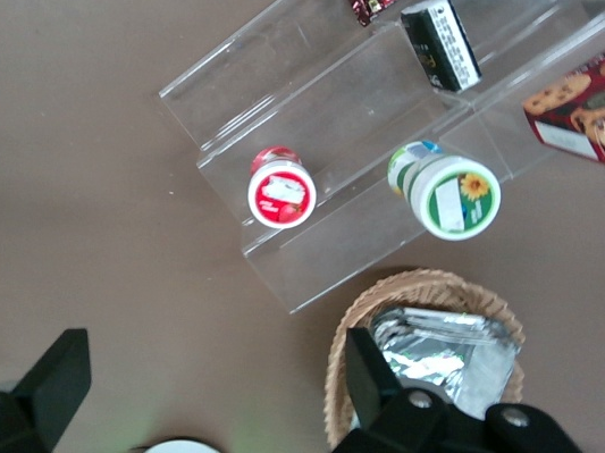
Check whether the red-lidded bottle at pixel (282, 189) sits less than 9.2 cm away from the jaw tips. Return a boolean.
False
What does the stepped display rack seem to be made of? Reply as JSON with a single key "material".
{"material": "clear plastic"}
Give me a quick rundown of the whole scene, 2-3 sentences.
A clear stepped rack sits on a brownish surface, holding two small round containers and some dark packets or boxes. Below it is a woven basket with a shiny silver packet inside. Black gripper parts show along the bottom edge, and a red box with cookies pictured on it is at the right.
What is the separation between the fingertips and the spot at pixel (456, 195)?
20.5 cm.
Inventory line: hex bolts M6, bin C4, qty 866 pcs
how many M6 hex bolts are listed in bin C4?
866 pcs
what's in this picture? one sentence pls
A robot gripper's view of a clear tiered rack with small packaged goods on it, next to a wicker basket holding a silver foil packet.
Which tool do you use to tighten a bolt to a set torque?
A torque wrench
